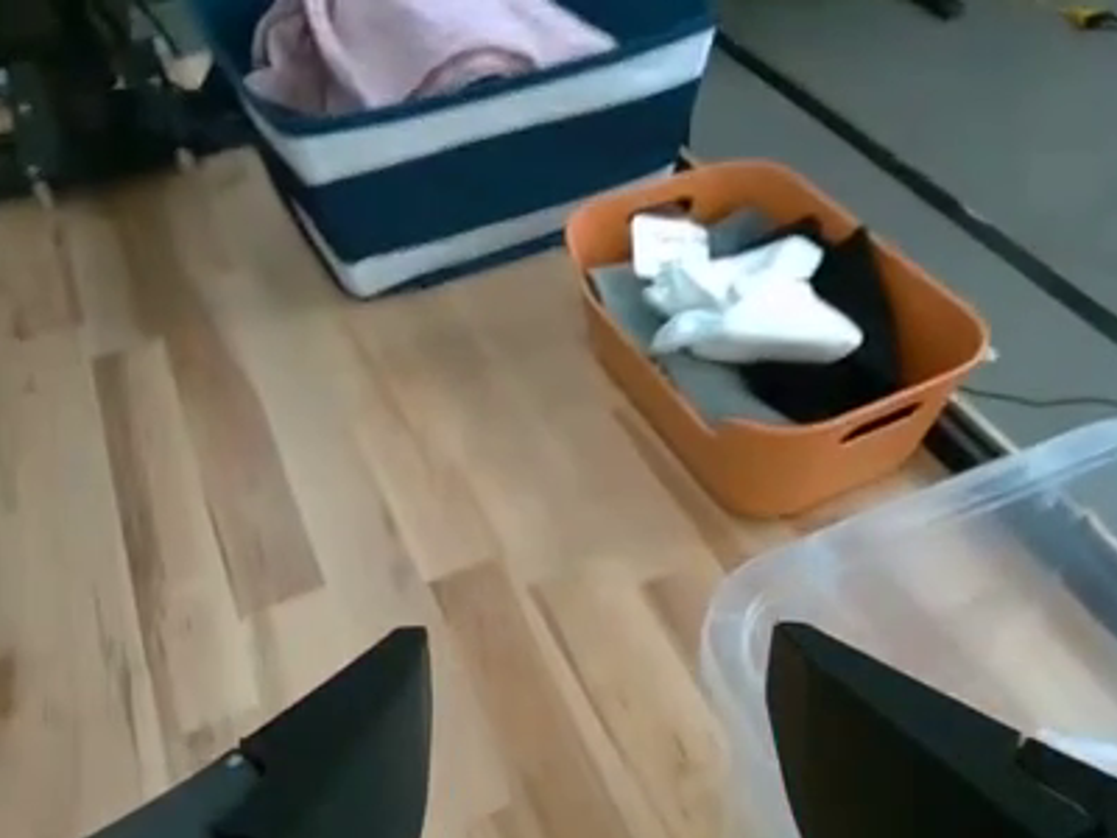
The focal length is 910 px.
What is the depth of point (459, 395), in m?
0.525
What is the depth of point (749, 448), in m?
0.407
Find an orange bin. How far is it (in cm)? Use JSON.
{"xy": [769, 470], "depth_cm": 41.8}
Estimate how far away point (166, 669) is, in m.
0.413
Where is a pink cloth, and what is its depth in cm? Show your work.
Position in the image: (347, 54)
Endpoints: (255, 57), (585, 57)
Span in pixels = 585 − 255 = 330 px
Actual span ≈ 20.4 cm
Distance = focal length × actual span ÷ span in pixels = 910 × 20.4 ÷ 330 = 56.3 cm
